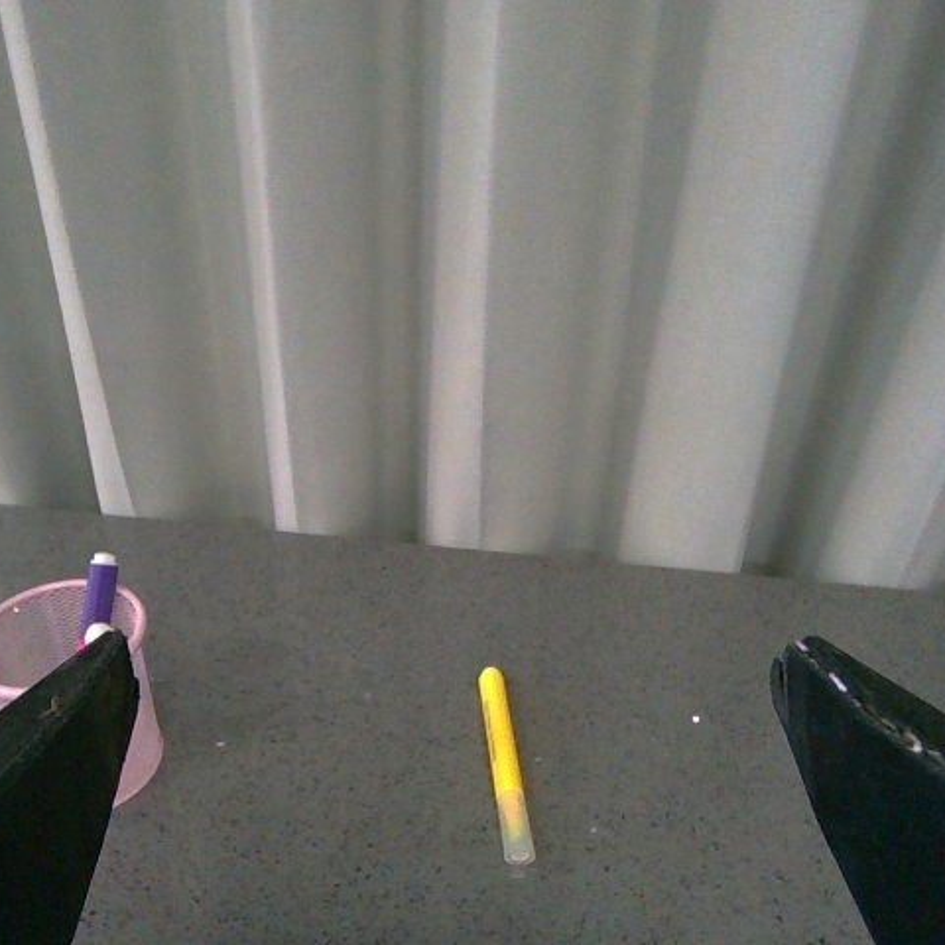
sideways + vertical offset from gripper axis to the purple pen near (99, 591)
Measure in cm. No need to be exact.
16 cm to the left and 19 cm down
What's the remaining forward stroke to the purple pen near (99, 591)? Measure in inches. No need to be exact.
10 in
